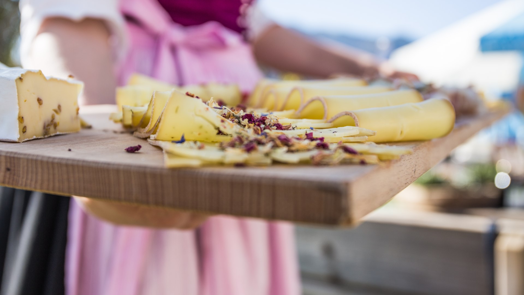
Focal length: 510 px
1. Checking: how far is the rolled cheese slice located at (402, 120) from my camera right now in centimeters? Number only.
35.8
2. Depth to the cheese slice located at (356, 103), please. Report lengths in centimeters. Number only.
38.3
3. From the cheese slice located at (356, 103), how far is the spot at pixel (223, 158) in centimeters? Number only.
14.5
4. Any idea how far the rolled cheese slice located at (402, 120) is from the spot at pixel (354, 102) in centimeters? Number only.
4.1
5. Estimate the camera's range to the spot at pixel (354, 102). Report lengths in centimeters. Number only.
38.3
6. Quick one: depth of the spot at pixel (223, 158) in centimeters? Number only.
27.8
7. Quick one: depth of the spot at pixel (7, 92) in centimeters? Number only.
34.0
